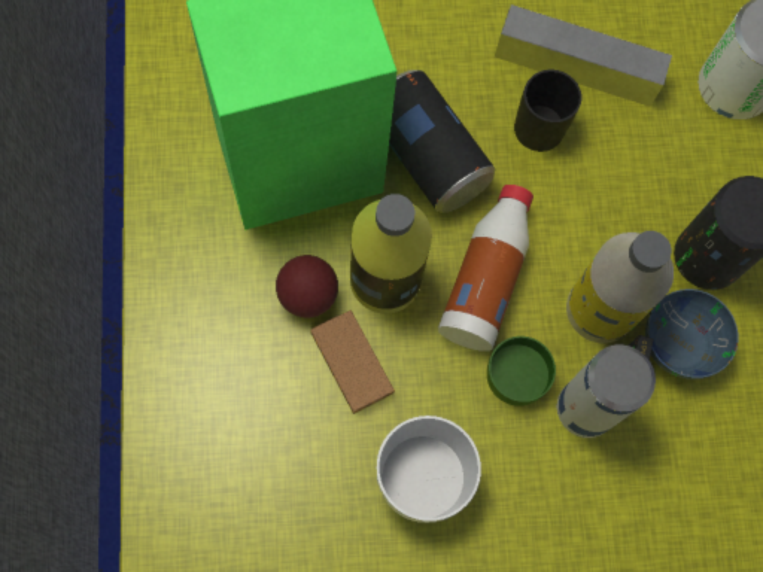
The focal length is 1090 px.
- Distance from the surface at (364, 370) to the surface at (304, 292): 8.8 cm
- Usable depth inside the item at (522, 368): 2.2 cm
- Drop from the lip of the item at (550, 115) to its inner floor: 6.5 cm
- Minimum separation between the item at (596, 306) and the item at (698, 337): 0.5 cm
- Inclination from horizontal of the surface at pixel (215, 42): 0 deg
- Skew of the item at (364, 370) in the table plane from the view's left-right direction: 62 deg
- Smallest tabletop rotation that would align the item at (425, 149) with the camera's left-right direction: 57 deg
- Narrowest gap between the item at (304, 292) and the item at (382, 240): 1.2 cm
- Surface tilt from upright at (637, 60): 90 deg
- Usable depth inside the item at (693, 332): 3.6 cm
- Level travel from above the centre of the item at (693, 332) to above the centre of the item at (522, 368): 15.3 cm
